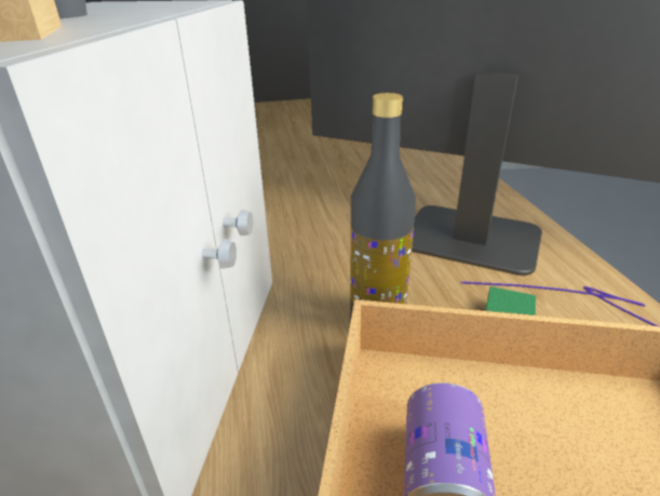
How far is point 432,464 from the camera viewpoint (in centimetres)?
37.7

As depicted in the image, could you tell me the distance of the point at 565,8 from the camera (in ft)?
1.95

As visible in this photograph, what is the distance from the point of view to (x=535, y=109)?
0.67 meters

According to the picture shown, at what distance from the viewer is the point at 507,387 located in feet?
1.74

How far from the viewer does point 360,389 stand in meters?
0.53

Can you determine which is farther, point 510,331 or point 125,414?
point 510,331

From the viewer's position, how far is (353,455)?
18.18 inches

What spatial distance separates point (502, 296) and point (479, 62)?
337mm

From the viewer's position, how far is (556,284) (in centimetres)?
69.8

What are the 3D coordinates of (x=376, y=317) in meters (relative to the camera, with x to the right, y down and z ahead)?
(0.056, 0.083, 0.555)

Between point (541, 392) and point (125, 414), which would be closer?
point (125, 414)

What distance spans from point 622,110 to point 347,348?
49.2 centimetres

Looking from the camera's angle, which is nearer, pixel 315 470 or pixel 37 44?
pixel 37 44

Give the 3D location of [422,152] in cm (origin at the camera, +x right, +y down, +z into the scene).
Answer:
(23.6, -24.2, 117.6)

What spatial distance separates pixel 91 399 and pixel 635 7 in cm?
70.9

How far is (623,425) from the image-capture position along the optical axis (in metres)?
0.49

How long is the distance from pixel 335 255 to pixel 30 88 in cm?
59.0
